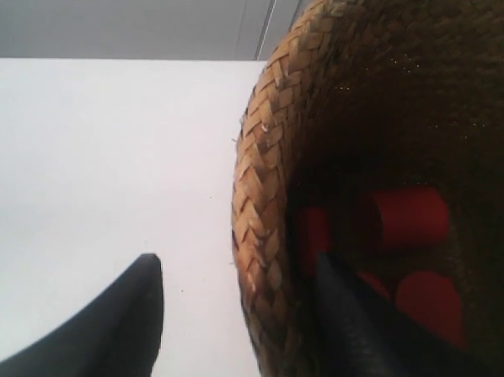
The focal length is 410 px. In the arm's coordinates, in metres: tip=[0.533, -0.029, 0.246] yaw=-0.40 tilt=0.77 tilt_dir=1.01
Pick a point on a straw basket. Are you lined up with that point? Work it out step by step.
Straw basket: pixel (379, 94)
Spot straight below the gripper: (238, 282)
Error right in the image ~ 0.092 m
Error up in the image ~ 0.115 m
Image right, in the arm's axes = (cos(yaw), sin(yaw)) = (cos(-0.40), sin(-0.40)) = (0.921, -0.389)
Image up, in the arm's axes = (-sin(yaw), cos(yaw)) = (0.389, 0.921)
Move = error right * image right + error up * image up = 0.092 * (0.921, -0.389) + 0.115 * (0.389, 0.921) = (0.129, 0.070) m
Target = tip + move = (0.533, -0.029) + (0.129, 0.070) = (0.662, 0.041) m
Distance to move = sqrt(0.129**2 + 0.070**2) = 0.147 m
Lined up (within 0.02 m)? 0.147 >= 0.02, so no
